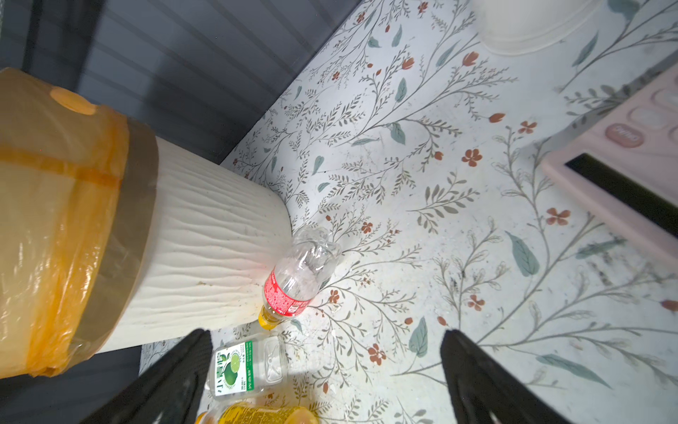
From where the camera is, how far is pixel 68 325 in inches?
7.41

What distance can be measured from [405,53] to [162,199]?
12.86 inches

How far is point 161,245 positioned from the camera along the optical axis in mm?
222

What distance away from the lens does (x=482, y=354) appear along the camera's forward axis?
76 mm

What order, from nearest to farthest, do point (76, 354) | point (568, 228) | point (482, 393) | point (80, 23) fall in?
point (482, 393)
point (568, 228)
point (76, 354)
point (80, 23)

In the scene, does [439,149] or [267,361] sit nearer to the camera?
[439,149]

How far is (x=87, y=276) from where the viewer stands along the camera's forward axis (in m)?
0.184

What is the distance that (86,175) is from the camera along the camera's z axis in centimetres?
18.8

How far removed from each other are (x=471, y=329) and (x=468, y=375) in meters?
0.150

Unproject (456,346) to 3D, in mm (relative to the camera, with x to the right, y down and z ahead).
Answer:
(46, 47, 84)

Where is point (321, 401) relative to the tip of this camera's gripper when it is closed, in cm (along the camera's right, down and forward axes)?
(-0.4, 15.9, 17.9)

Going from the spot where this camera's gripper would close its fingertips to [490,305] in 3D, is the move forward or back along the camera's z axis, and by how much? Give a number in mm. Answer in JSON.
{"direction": "forward", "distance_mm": 100}

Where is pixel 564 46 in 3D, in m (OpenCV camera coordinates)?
(0.202, -0.127, 0.202)

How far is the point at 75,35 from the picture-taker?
0.363 metres

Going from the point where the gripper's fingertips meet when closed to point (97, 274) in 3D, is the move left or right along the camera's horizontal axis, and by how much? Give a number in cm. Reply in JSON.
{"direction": "left", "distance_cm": 18.0}

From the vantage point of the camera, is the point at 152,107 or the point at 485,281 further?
the point at 152,107

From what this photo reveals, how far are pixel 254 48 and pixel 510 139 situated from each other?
43.5 centimetres

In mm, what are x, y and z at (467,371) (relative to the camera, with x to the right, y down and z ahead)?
(46, 50, 78)

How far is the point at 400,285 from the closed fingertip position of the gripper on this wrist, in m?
0.172

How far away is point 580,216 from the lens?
173 mm

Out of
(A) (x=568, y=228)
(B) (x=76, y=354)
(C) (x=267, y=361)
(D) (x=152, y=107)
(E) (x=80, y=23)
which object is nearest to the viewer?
(A) (x=568, y=228)

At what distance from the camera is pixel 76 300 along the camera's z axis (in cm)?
18.4

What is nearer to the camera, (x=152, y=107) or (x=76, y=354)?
(x=76, y=354)

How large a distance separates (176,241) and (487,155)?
30.7 cm

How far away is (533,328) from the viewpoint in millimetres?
176

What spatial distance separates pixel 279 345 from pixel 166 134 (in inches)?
19.32

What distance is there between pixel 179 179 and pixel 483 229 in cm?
30.2
